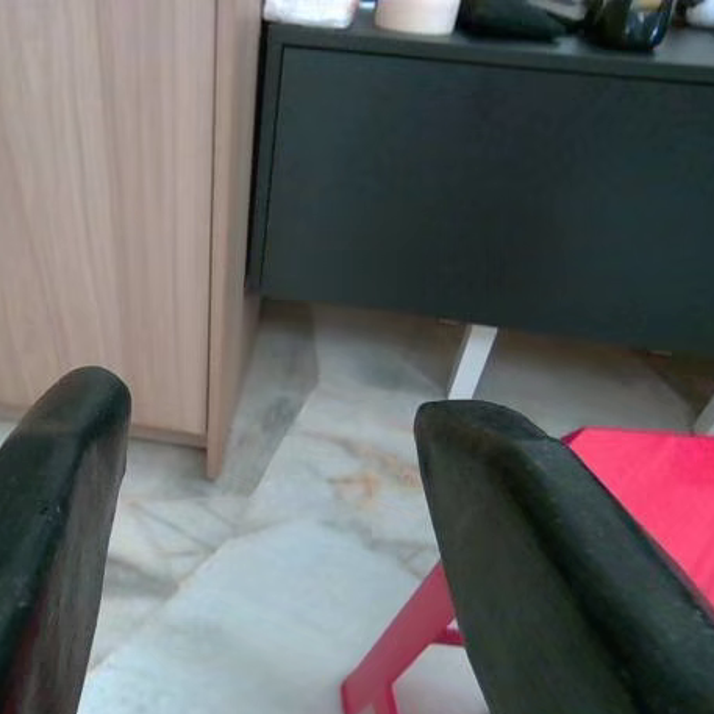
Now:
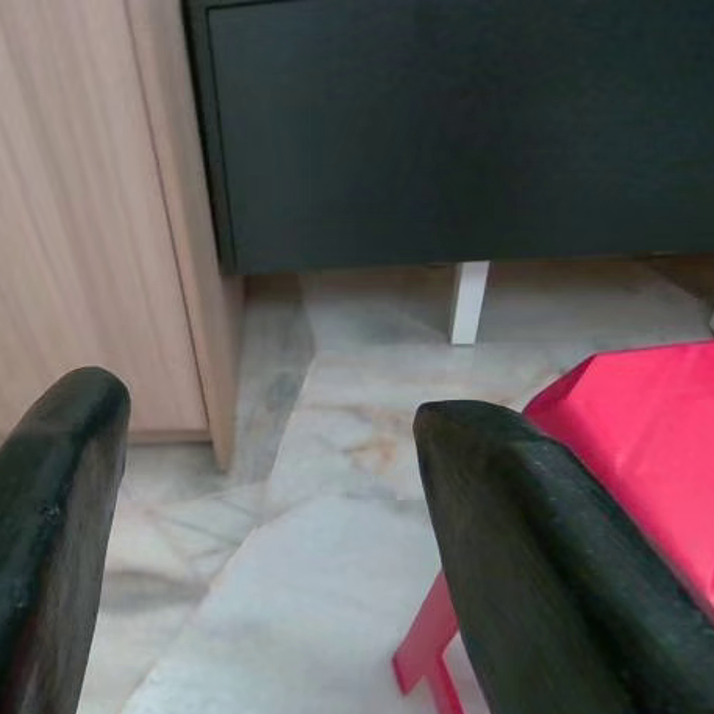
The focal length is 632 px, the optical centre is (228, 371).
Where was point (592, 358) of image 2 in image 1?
[583, 429]
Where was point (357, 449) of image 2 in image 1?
[341, 480]
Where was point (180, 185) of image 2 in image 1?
[228, 201]
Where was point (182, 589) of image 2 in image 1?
[152, 583]
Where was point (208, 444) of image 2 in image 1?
[202, 450]
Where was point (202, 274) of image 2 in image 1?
[230, 288]
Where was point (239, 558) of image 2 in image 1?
[212, 564]
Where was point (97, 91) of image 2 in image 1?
[172, 101]
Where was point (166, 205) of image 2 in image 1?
[212, 217]
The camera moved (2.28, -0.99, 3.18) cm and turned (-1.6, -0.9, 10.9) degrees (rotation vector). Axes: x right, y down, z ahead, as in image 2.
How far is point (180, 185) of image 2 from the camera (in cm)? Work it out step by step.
Same point in image 1: (228, 201)
Lens distortion: small
With the camera's turn undone = (228, 201) rotated by (1.6, 0.9, -10.9) degrees = (204, 184)
Disparity in x = 204 - 180 = 24 px
Pixels from centre = 204 - 228 = -24 px
Depth = (focal length × move right - pixels from centre × move ahead) / disparity = (632 × 2.28 - (-24) × 3.18) / 24 = (1440.96 - (-76.32)) / 24 = 1517.28 / 24 = 63.2 cm
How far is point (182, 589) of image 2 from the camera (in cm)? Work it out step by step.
Same point in image 1: (152, 583)
Lens distortion: small
With the camera's turn undone = (152, 583) rotated by (1.6, 0.9, -10.9) degrees = (202, 573)
Disparity in x = 202 - 182 = 20 px
Pixels from centre = 202 - 228 = -26 px
Depth = (focal length × move right - pixels from centre × move ahead) / disparity = (632 × 2.28 - (-26) × 3.18) / 20 = (1440.96 - (-82.68)) / 20 = 1523.64 / 20 = 76.2 cm
